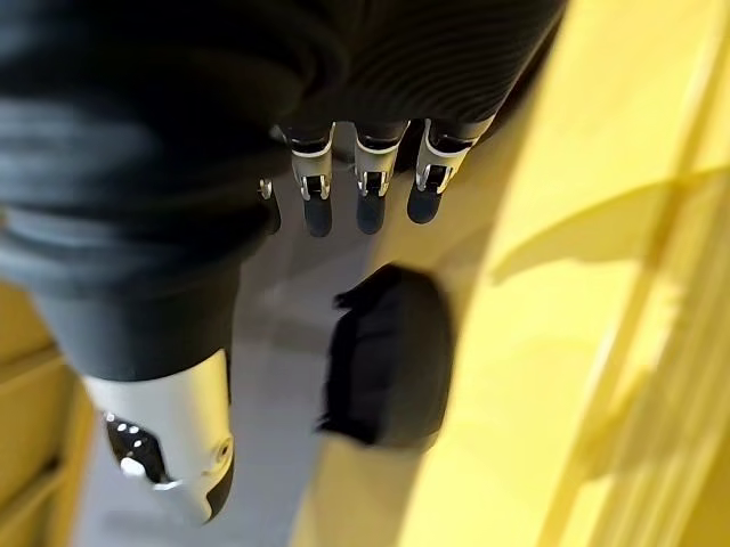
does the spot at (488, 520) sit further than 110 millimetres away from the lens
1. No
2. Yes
2
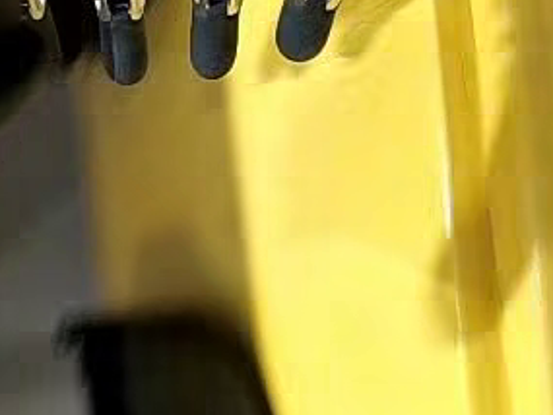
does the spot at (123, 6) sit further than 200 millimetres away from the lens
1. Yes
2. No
2
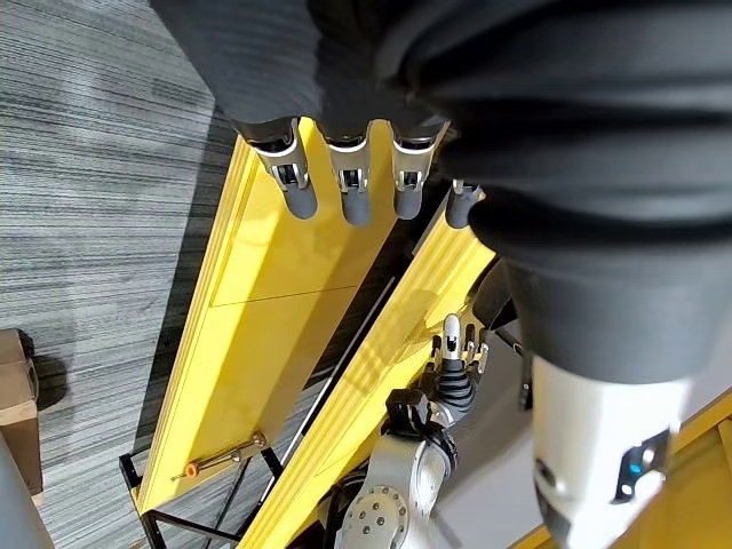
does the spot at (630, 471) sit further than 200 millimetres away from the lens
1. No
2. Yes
1
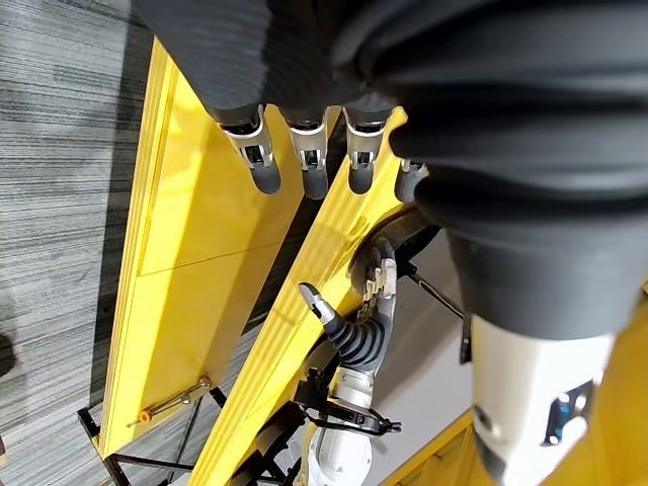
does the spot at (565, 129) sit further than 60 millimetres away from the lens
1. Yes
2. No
2
